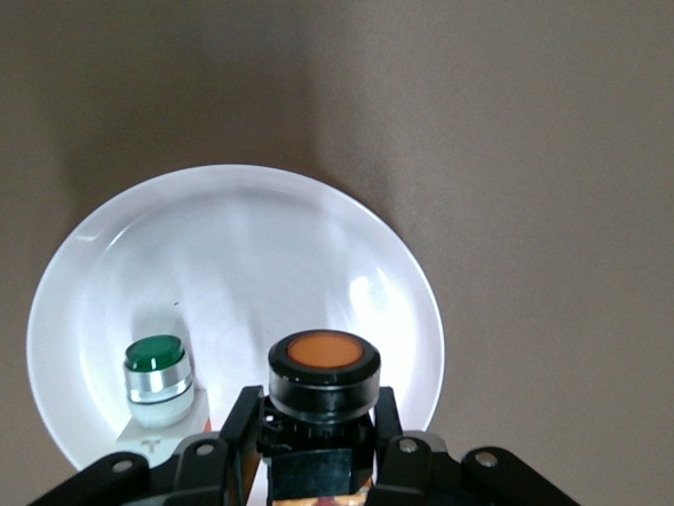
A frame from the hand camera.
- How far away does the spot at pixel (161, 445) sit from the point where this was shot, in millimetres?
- That's 187 mm.
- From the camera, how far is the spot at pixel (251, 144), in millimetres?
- Its depth is about 192 mm.
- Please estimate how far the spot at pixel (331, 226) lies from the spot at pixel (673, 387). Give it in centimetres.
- Estimated: 20.7 cm.
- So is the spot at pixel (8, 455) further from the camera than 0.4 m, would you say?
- no
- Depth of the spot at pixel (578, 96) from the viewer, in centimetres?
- Its depth is about 19.3 cm.
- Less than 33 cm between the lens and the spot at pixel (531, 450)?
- yes
